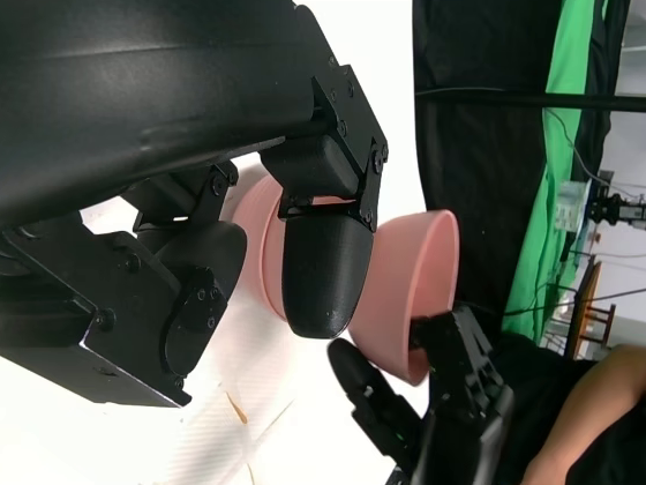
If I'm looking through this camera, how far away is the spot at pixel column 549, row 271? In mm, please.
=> 1131
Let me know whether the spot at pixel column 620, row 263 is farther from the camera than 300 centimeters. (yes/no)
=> no
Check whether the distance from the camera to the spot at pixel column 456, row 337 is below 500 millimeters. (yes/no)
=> yes
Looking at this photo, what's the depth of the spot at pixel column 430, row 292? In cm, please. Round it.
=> 34
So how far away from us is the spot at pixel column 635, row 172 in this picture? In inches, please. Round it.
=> 70
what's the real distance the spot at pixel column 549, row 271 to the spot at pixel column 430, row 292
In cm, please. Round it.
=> 93
